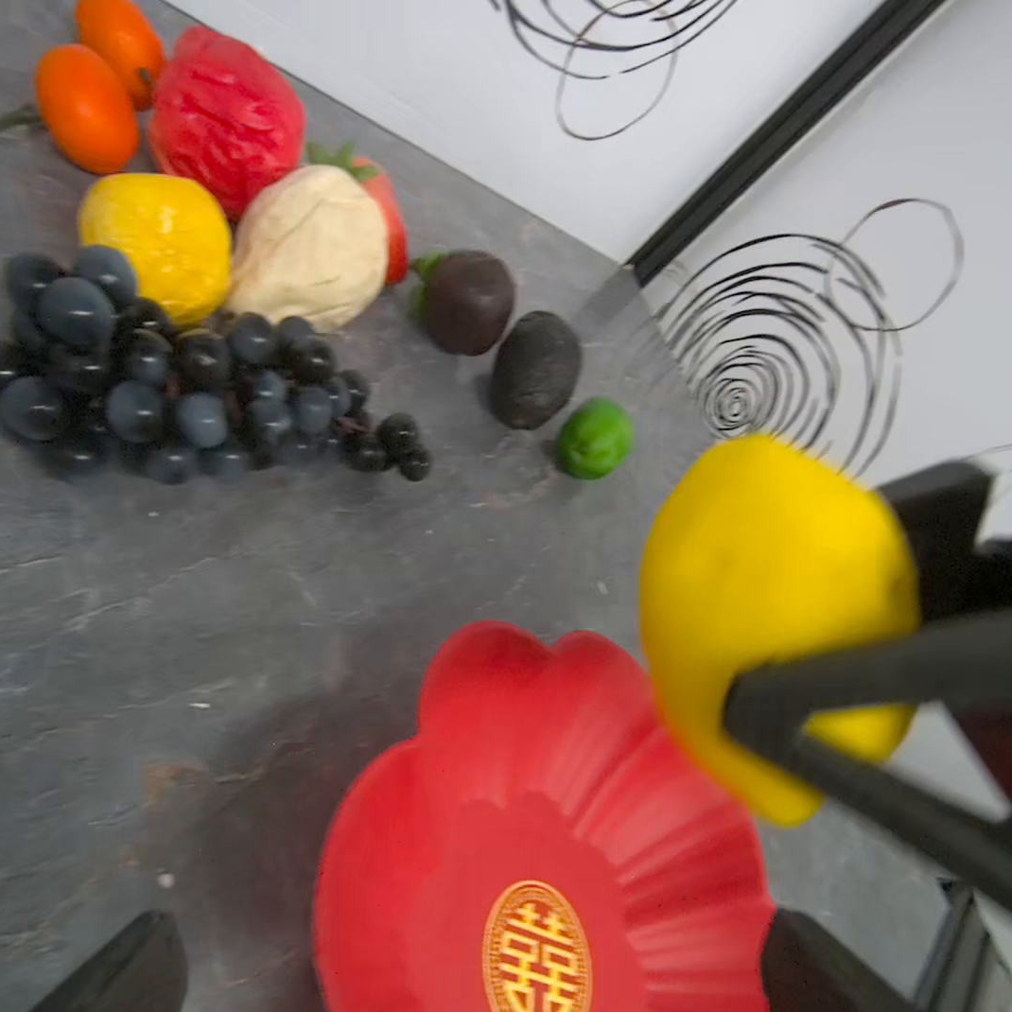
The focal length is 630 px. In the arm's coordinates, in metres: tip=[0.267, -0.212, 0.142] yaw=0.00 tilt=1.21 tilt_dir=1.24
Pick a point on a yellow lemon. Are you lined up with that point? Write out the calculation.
Yellow lemon: pixel (773, 601)
Where the gripper would land if it went straight down: (166, 992)
Offset right in the image ≈ 0.056 m
Offset up in the image ≈ 0.061 m
Image right, in the arm's axes = (cos(yaw), sin(yaw)) = (cos(0.00), sin(0.00)) = (1.000, 0.000)
Image up, in the arm's axes = (-sin(yaw), cos(yaw)) = (0.000, 1.000)
Move = offset right × image right + offset up × image up = 0.056 × (1.000, 0.000) + 0.061 × (0.000, 1.000) = (0.056, 0.061) m
New position = tip + move = (0.267, -0.212) + (0.056, 0.061) = (0.323, -0.151) m
Distance to move = √(0.056² + 0.061²) = 0.083 m
Lined up (within 0.02 m)? 0.083 ≥ 0.02, so no
